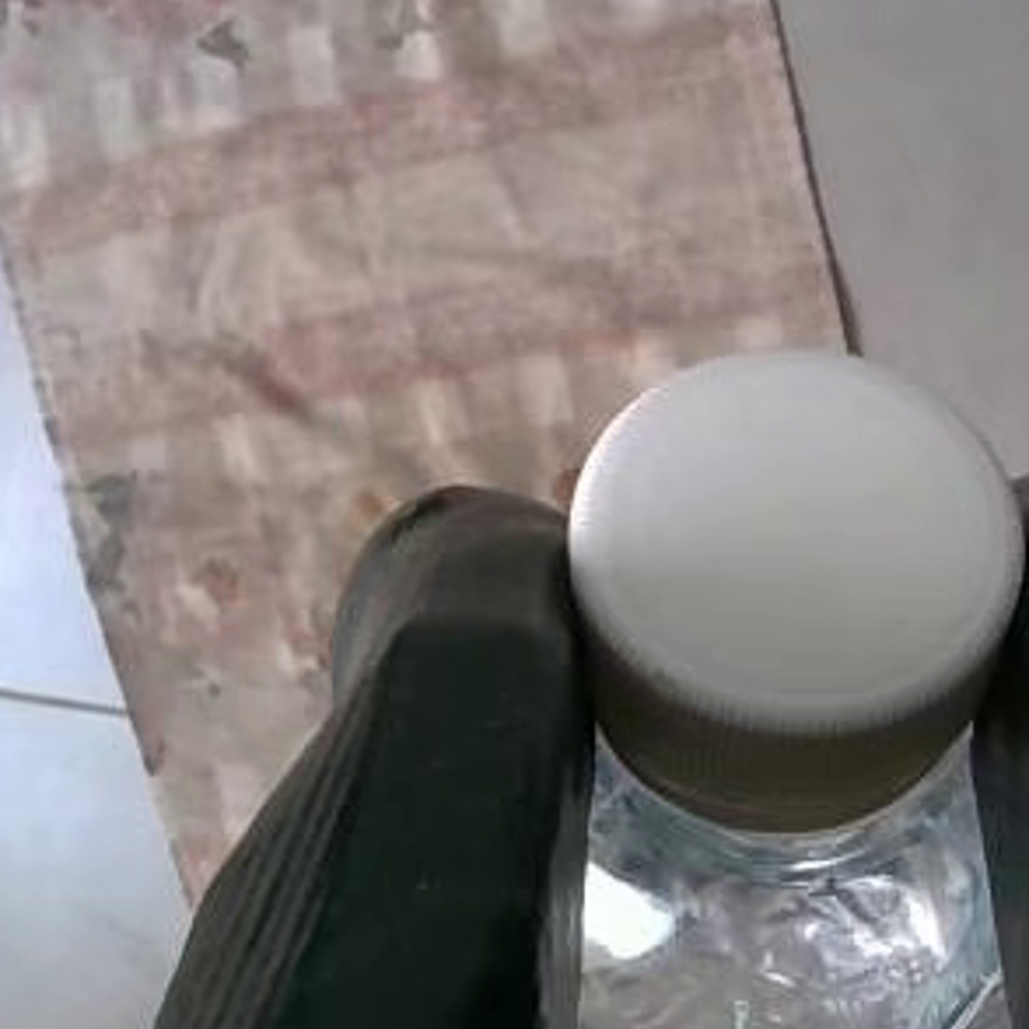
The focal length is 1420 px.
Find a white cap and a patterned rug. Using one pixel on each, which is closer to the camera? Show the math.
White cap: at (796, 547), depth ≈ 8.1 cm
Patterned rug: at (383, 96), depth ≈ 67.1 cm
Depths: 8.1 < 67.1
Closer to the camera: white cap
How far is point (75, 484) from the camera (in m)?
0.735
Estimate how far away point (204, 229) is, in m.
0.699
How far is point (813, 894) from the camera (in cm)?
10.6
